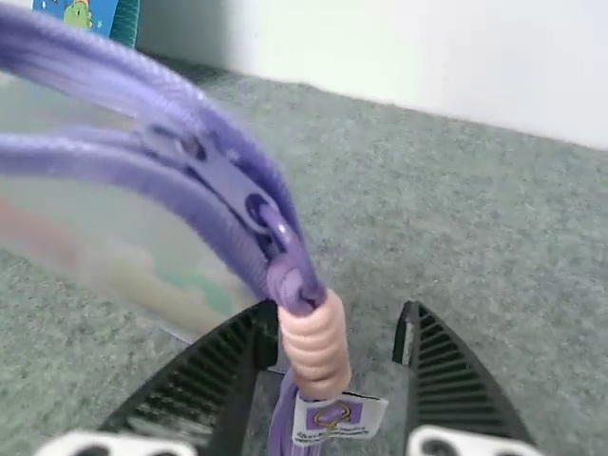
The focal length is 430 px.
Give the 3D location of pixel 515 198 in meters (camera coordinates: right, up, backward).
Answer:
(0.162, 0.025, -0.346)

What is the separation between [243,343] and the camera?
107 mm

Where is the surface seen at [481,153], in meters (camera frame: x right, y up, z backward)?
(0.152, 0.068, -0.389)

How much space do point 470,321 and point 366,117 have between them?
252 millimetres

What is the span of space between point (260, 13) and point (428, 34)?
0.623 feet

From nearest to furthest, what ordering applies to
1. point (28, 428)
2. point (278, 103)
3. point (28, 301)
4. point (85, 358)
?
point (28, 428)
point (85, 358)
point (28, 301)
point (278, 103)

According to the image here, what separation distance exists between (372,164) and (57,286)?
0.268 metres

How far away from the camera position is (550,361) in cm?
24.6

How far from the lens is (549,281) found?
285mm

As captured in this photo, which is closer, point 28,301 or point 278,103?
point 28,301

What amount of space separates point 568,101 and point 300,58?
273 millimetres

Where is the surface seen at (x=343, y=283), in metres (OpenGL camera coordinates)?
(0.020, -0.038, -0.293)

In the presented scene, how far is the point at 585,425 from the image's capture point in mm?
220

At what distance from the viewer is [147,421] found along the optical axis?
78mm

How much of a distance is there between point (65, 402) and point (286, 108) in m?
0.337

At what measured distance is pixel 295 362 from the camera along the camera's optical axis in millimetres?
115

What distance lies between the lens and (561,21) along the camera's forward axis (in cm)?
34.3

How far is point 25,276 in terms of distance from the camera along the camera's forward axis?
1.030 feet

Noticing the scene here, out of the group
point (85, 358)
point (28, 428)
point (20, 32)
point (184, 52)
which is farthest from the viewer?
point (184, 52)

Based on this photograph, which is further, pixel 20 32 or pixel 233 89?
pixel 233 89

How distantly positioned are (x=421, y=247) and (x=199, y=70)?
38.8 cm

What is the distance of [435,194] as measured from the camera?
35.4cm
